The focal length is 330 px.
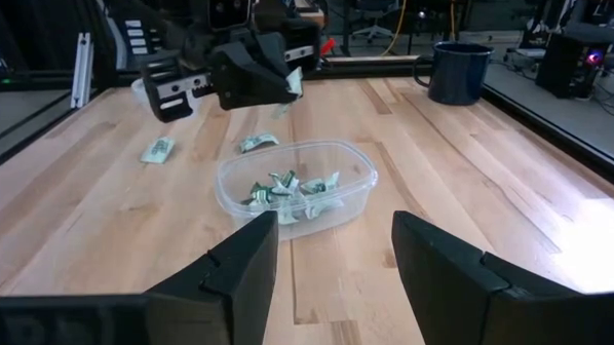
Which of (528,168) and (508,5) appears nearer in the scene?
(528,168)

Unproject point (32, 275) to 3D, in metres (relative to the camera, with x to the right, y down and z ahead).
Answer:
(-0.223, 0.084, 0.272)

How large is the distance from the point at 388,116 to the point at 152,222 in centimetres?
37.8

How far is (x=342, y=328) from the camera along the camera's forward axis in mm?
229

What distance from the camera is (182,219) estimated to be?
1.079 feet

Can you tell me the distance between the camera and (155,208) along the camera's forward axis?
343 millimetres

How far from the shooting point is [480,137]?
467mm

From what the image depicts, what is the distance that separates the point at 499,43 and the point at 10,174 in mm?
4523

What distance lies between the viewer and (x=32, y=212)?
0.340m

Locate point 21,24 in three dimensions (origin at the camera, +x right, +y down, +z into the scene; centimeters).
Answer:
(-240.4, -124.8, 281.5)

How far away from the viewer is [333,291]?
0.837 feet

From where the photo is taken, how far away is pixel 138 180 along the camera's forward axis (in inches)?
15.29

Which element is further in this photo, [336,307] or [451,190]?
[451,190]

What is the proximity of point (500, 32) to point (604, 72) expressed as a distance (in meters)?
1.687

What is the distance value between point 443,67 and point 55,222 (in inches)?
22.73

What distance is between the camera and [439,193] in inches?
14.02

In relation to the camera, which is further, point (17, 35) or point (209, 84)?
point (17, 35)

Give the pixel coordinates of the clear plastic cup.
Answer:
[297, 189]
